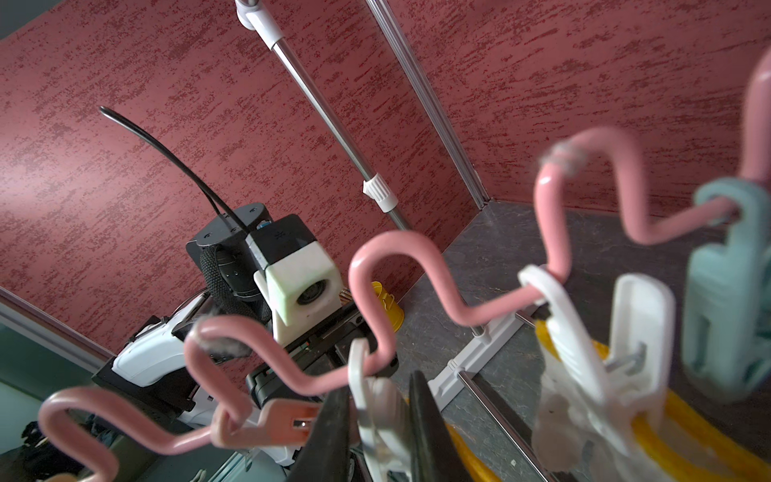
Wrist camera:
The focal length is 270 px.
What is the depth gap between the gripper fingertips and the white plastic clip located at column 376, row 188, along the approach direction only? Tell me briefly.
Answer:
Approx. 0.304m.
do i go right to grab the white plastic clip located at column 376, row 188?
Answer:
no
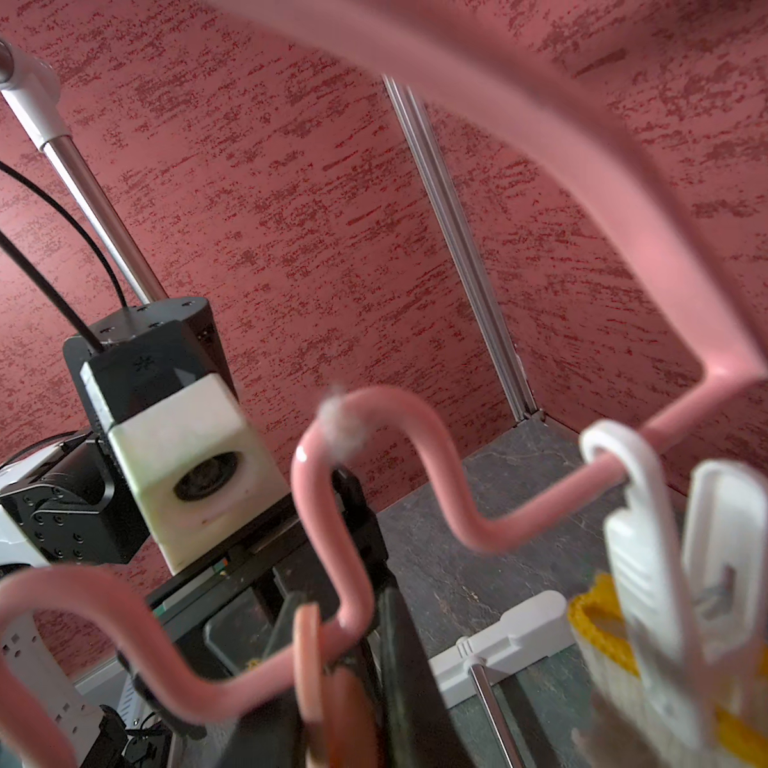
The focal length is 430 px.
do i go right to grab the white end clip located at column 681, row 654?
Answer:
yes
